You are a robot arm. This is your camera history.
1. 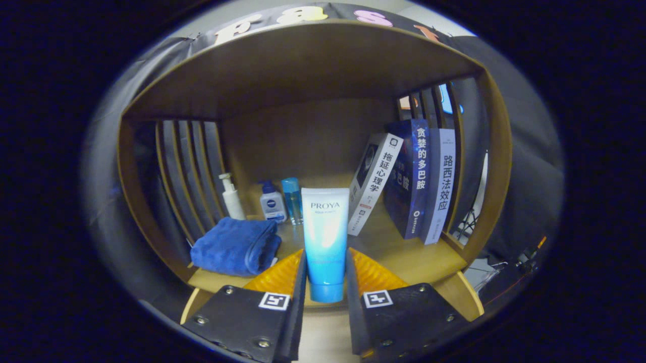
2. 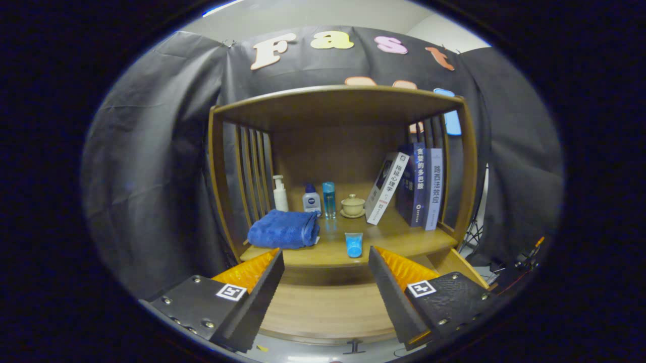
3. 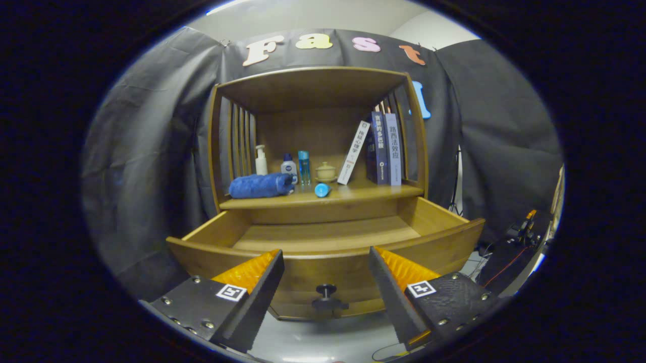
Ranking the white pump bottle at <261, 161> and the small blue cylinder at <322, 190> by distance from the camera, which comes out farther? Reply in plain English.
That's the white pump bottle.
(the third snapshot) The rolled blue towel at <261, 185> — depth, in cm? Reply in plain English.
Roughly 41.5 centimeters from the viewpoint.
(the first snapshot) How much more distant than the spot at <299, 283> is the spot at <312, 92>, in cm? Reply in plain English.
24.2 centimeters behind.
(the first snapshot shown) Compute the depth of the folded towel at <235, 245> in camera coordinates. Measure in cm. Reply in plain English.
Somewhere near 24.4 centimeters.
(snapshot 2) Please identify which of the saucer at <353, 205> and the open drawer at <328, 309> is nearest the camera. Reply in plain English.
The open drawer sits closer.
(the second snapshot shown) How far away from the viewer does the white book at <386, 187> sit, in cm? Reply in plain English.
Somewhere near 44.6 centimeters.
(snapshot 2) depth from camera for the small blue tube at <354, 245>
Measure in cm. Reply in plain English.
That's 32.8 centimeters.
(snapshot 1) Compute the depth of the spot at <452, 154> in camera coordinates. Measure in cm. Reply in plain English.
20.4 centimeters from the camera.
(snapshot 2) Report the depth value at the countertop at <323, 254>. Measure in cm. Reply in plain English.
Around 34.7 centimeters.
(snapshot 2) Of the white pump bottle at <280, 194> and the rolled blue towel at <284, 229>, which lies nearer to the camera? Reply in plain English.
It looks like the rolled blue towel is nearer.
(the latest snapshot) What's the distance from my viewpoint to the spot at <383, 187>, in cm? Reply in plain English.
About 46.6 centimeters.
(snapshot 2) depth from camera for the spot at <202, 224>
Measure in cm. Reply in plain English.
The camera is 58.2 centimeters from the spot at <202, 224>.
